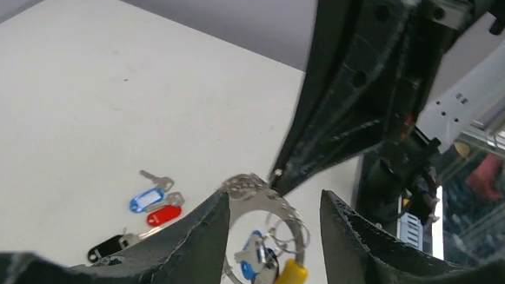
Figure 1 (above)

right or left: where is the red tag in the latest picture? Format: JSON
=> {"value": "left"}
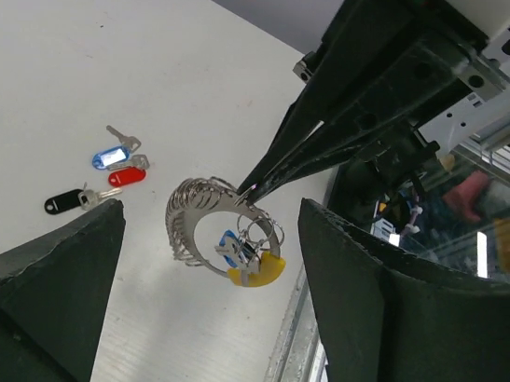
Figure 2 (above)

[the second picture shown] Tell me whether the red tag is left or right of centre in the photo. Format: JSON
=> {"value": "left"}
